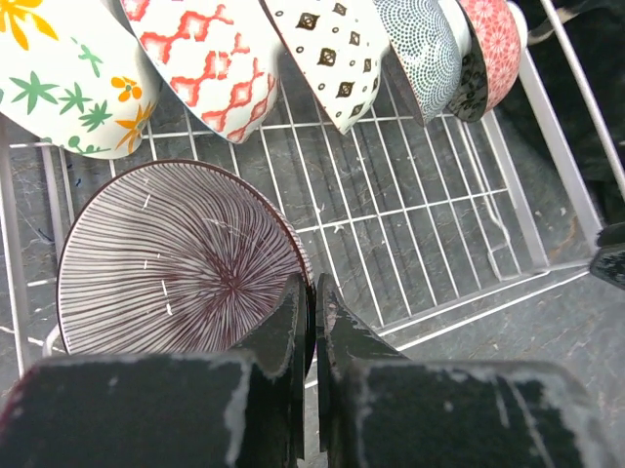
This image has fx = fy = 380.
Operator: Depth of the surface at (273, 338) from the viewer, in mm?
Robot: Its depth is about 85 millimeters.
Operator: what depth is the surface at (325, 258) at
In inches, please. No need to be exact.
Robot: About 13 inches from the camera.
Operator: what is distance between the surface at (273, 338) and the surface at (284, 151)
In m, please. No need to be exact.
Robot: Looks like 0.28 meters.
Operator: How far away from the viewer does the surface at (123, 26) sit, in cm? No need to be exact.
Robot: About 19 centimeters from the camera.
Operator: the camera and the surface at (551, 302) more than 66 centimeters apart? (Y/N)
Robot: N
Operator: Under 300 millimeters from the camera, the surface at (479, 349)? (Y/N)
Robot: N
